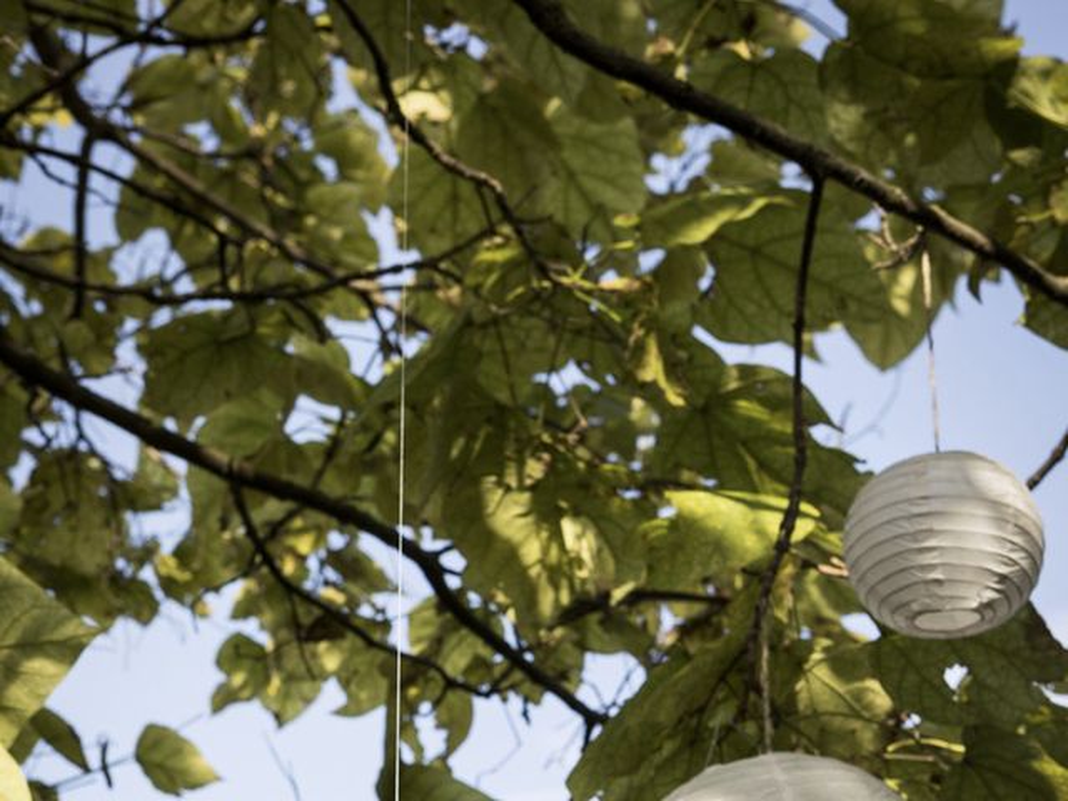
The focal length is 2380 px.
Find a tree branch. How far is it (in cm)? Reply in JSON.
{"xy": [800, 476], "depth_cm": 235.9}
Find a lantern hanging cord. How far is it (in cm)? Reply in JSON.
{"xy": [930, 342], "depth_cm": 255.2}
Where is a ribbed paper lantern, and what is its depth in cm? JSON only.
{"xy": [943, 544], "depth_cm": 235.5}
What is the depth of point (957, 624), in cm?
237.2
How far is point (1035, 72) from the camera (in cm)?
292.8
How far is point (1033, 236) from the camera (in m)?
3.058
